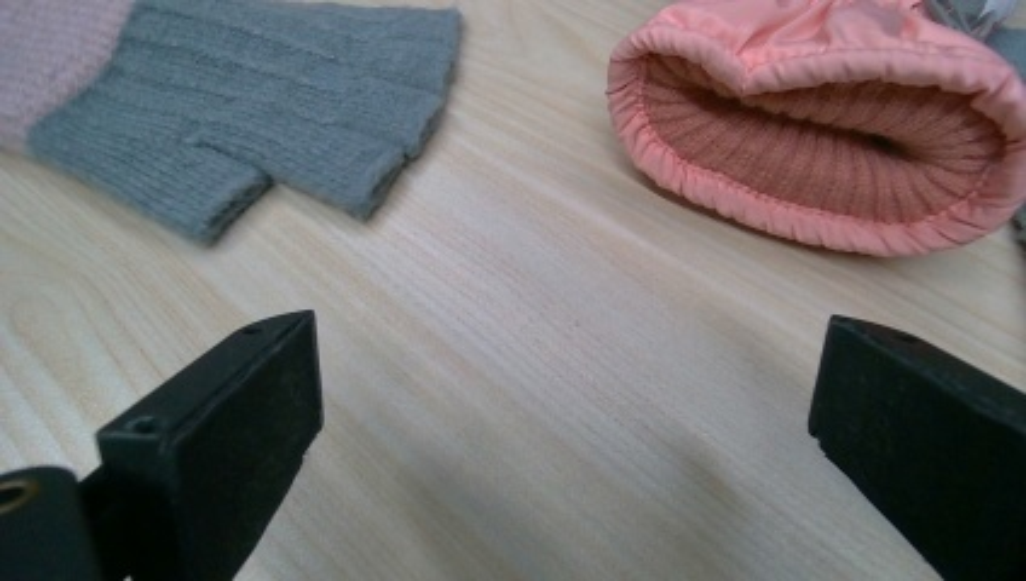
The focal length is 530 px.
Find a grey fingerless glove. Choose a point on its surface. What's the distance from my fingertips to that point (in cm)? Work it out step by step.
Where the fingertips would meet: at (553, 321), depth ≈ 11.2 cm
Grey fingerless glove: at (252, 100), depth ≈ 17.3 cm
Forward = object depth - fingertip depth = 17.3 - 11.2 = 6.1 cm
Right of the fingertips ≈ -9.5 cm
Down from the fingertips ≈ -6.9 cm
Straight-line distance = √(forward² + right² + down²) = √(6.1² + (-9.5)² + (-6.9)²) = 13.2 cm
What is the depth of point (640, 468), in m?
0.12
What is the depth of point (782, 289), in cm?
13.9
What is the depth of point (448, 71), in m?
0.18
